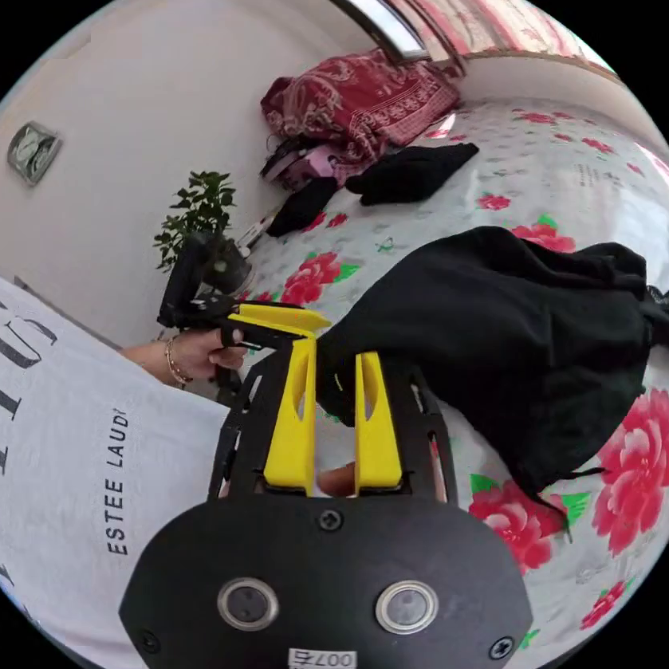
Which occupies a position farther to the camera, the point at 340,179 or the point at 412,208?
the point at 340,179

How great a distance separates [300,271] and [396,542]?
2.135ft

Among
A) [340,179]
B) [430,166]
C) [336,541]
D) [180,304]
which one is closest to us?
[336,541]

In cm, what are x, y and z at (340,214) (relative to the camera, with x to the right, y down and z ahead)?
(2.5, -40.6, 70.1)

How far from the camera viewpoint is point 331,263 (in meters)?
0.562

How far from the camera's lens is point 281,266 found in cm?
73.0

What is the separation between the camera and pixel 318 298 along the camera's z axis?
507 millimetres

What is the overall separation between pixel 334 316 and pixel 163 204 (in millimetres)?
1061

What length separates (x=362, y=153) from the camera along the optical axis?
30.74 inches

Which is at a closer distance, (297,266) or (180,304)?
(180,304)

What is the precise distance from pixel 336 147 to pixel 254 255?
0.621m

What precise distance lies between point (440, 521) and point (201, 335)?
25.9cm

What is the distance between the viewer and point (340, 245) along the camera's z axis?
587 millimetres

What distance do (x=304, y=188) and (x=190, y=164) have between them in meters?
0.603

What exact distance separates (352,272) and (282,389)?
1.439ft

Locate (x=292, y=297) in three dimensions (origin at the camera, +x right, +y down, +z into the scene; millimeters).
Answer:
(-112, -100, 580)

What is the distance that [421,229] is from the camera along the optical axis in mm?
448

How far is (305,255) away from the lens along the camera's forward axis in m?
0.668

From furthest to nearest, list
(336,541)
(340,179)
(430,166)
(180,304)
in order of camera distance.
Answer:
(340,179) → (430,166) → (180,304) → (336,541)

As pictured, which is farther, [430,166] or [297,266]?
[297,266]

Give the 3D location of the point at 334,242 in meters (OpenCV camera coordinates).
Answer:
(0.002, -0.263, 0.614)

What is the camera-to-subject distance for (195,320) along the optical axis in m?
0.209

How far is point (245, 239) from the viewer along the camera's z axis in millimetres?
1051
